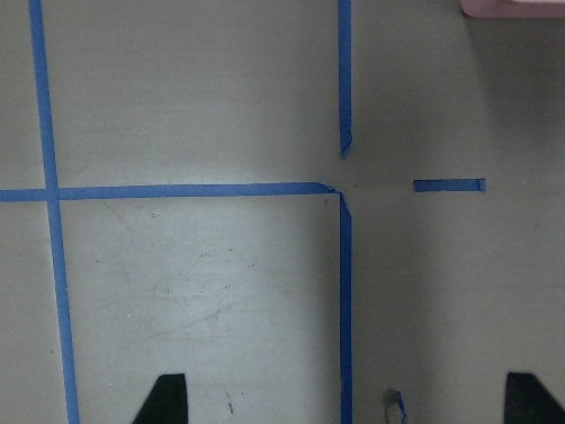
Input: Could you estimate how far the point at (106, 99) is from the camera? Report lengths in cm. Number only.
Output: 42.2
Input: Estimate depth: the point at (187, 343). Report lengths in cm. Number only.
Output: 45.9
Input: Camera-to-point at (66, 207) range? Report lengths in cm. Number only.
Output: 43.9
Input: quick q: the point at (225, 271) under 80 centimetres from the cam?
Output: yes
